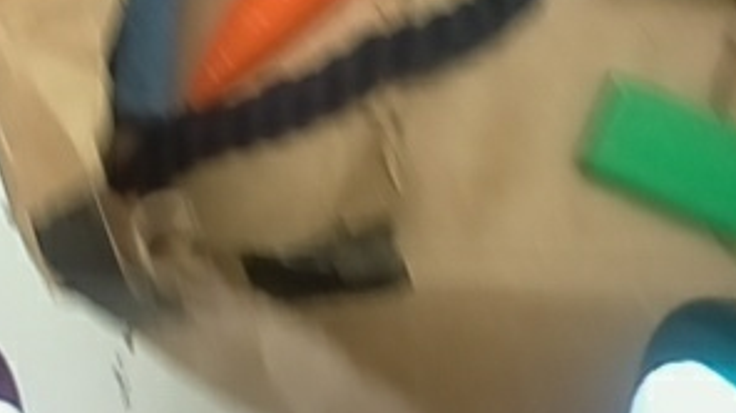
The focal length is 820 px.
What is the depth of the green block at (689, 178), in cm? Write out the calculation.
Physical size ≈ 3.2 cm
Endpoints: (672, 216), (719, 115)
Apparent size = √((719 - 672)² + (216 - 115)²) = 111 px
Distance = focal length · physical size / apparent size = 820 · 3.2 / 111 = 23.6 cm
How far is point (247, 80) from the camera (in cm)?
25.1
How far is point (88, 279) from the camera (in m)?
0.142
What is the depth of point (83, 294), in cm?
14.4
